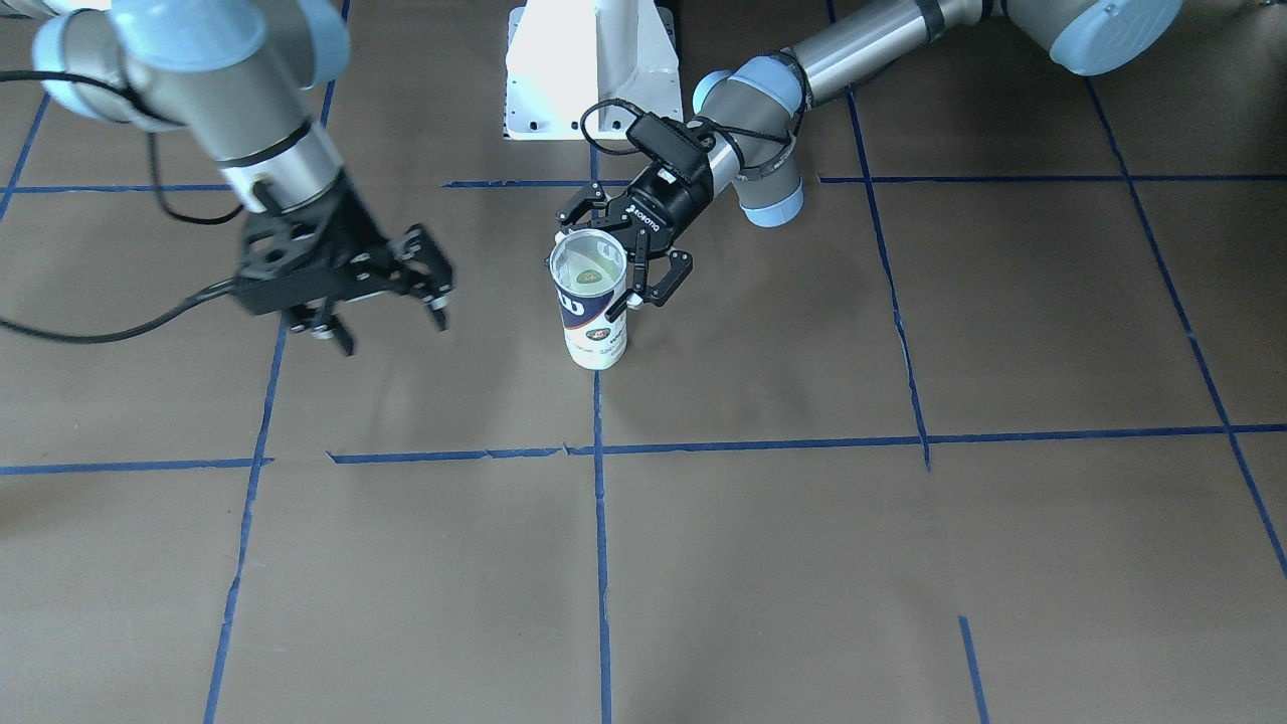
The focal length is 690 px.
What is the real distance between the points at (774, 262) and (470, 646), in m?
0.612
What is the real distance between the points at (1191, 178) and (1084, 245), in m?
0.249
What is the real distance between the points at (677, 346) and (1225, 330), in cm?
74.7
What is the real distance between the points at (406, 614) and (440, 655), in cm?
5.8
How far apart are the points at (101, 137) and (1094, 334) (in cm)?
140.1
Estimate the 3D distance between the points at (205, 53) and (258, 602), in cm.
57.1
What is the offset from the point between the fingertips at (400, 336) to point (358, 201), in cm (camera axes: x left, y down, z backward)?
-0.5, -10.2, 10.9
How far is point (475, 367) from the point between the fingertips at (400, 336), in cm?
21.7
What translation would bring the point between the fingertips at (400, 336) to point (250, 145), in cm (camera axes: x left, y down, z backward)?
3.4, -12.1, 19.0
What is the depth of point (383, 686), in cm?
72.1
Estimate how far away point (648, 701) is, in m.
0.723
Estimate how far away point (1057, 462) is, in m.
0.850
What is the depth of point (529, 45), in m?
1.023
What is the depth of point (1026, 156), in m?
1.061
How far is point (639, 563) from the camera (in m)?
0.780
